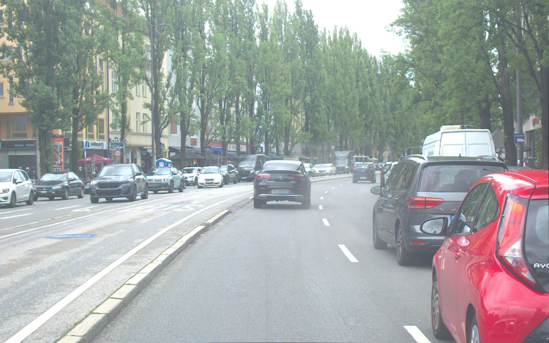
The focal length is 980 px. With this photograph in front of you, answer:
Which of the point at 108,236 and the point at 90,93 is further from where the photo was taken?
the point at 90,93

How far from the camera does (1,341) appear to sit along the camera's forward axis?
768 cm

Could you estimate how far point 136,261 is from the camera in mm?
13776

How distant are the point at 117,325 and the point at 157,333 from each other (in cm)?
51

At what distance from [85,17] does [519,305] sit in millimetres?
69882

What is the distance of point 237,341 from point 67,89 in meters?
61.7

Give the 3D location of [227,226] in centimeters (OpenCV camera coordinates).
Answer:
(-105, 135, 2256)

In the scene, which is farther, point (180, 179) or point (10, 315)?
point (180, 179)

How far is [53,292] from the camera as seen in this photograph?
34.4ft

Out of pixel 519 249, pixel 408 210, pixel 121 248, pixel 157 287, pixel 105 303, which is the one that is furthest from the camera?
pixel 121 248

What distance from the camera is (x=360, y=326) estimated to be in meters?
9.14

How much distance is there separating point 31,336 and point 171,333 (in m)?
1.30

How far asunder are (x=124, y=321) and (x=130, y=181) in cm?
3176

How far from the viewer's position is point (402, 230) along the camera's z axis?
48.1 feet

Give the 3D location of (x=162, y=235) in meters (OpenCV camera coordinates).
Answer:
(-2.07, 1.26, 18.49)

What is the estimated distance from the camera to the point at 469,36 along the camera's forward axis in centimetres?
4081

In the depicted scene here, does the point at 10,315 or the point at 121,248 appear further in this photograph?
the point at 121,248

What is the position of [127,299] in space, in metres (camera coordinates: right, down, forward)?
(-1.49, 1.35, 10.11)

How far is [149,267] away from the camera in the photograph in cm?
1294

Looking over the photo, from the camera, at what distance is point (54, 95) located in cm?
6563

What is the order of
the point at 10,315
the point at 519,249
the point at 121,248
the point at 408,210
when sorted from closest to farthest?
the point at 519,249, the point at 10,315, the point at 408,210, the point at 121,248

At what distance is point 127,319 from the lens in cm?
918

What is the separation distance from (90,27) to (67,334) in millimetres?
67508
